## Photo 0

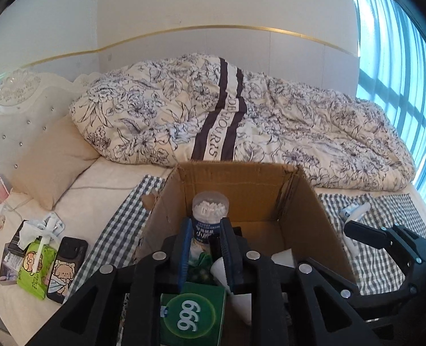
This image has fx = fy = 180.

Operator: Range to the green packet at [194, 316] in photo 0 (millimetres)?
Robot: 148 mm
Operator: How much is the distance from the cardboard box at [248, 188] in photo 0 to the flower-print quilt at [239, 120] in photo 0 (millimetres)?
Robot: 394 mm
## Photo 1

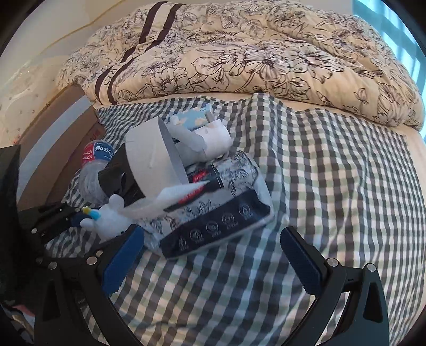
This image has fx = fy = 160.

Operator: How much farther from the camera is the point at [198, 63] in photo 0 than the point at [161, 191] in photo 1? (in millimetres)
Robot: 543 mm
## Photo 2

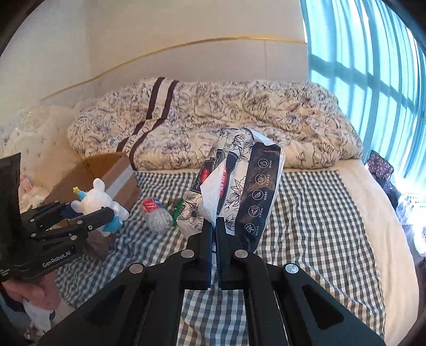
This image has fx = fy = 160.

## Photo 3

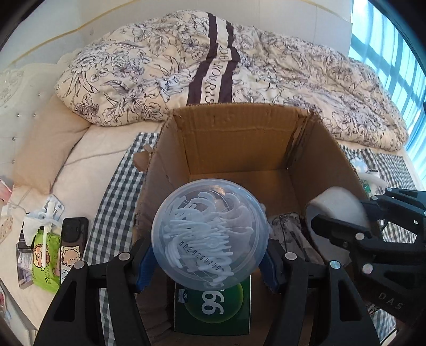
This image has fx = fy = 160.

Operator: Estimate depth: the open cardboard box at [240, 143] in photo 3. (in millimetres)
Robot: 257 mm
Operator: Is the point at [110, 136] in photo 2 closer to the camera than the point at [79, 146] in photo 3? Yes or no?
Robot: no
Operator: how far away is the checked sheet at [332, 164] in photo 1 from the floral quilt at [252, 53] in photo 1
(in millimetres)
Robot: 257 mm
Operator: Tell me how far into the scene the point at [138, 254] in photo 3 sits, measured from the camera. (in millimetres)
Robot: 75 mm
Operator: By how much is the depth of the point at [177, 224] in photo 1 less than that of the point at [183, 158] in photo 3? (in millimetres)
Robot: 123 mm
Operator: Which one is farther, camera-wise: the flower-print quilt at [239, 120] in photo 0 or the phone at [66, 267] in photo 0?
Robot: the flower-print quilt
